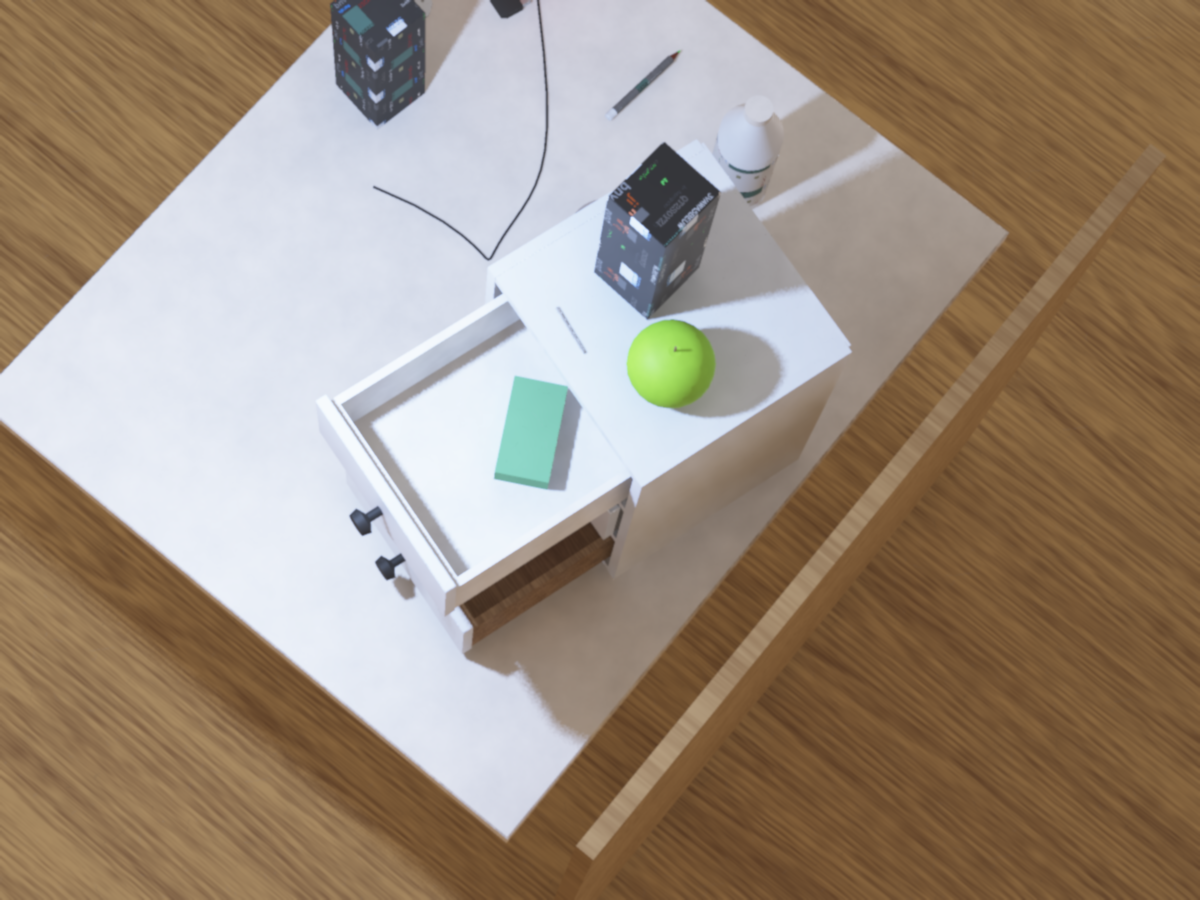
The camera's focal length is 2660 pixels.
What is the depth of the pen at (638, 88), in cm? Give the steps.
Real size ≈ 11.7 cm
Edge pixels: (607, 118), (679, 50)
Size in the image = √((679 - 607)² + (118 - 50)²) = 99 px
Distance from the camera = focal length × real size / size in the image = 2660 × 11.7 / 99 = 314.4 cm
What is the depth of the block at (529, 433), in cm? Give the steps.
Real size ≈ 10.5 cm
Edge pixels: (520, 484), (540, 381)
Size in the image = √((540 - 520)² + (484 - 381)²) = 105 px
Distance from the camera = focal length × real size / size in the image = 2660 × 10.5 / 105 = 266.0 cm
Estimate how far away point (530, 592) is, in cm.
273.4
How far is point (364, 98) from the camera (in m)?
2.920
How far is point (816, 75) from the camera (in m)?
3.753
